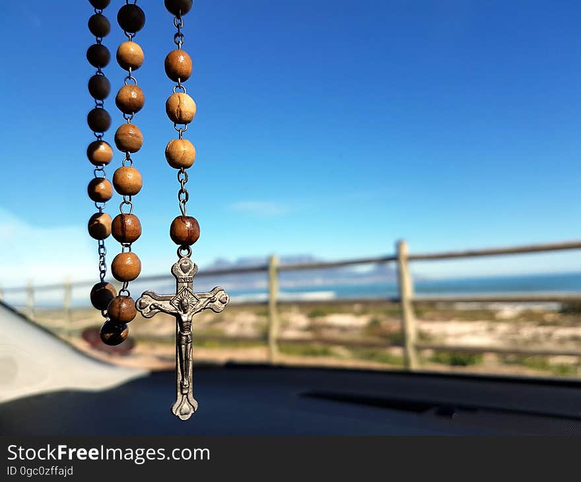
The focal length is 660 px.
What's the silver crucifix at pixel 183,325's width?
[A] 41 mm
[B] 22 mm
[B]
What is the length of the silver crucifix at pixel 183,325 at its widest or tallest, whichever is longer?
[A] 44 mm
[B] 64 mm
[A]
